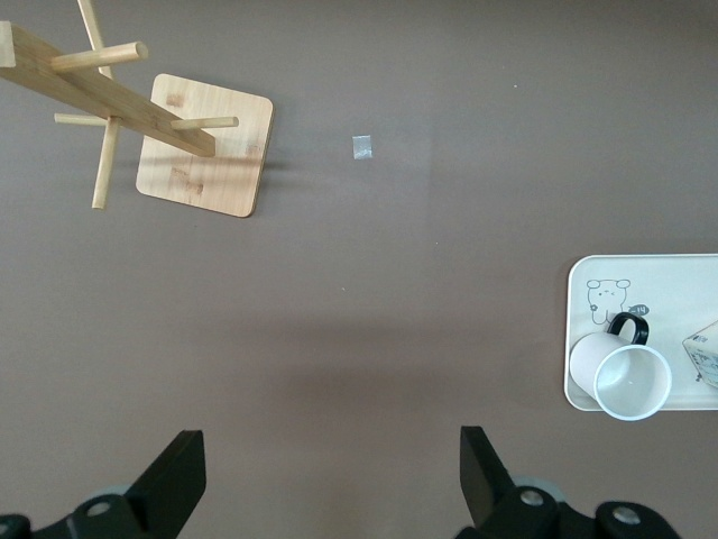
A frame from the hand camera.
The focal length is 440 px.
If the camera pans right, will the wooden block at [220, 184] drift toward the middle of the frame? no
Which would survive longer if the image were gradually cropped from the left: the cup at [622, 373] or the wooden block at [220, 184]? the cup
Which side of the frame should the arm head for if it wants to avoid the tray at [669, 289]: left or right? left
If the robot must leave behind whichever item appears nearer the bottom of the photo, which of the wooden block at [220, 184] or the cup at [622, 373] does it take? the wooden block
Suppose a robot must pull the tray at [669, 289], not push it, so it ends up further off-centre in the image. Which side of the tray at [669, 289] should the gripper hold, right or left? right
